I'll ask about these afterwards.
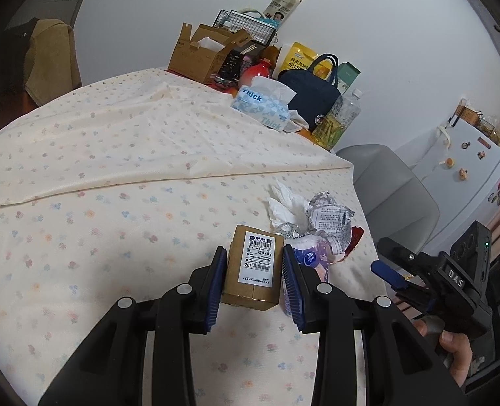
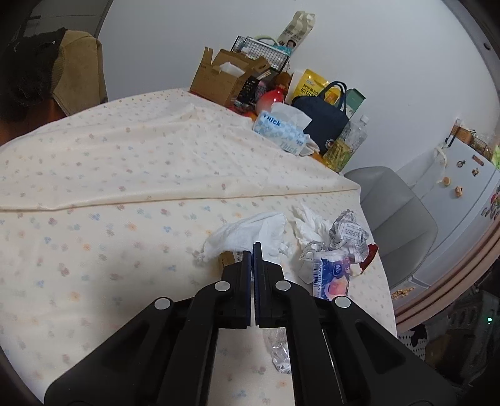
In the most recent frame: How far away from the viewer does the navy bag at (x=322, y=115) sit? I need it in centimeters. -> 61.3 centimeters
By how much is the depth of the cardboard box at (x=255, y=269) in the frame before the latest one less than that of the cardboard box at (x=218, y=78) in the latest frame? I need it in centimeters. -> 40.7 centimeters
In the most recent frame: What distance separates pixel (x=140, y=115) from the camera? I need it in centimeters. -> 29.8 centimeters
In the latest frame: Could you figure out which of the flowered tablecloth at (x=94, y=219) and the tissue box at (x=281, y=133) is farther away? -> The tissue box
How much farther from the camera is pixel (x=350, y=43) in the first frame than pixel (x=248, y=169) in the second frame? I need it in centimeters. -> 33.4 centimeters
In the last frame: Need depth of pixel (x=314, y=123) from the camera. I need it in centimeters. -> 63.2 centimeters
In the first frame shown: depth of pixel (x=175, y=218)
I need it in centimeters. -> 18.7 centimeters
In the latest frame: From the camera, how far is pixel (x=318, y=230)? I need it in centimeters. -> 27.0 centimeters
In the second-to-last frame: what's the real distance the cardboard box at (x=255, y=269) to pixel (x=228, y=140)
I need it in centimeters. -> 27.1 centimeters
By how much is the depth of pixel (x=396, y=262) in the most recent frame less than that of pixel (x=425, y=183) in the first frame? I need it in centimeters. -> 38.2 centimeters
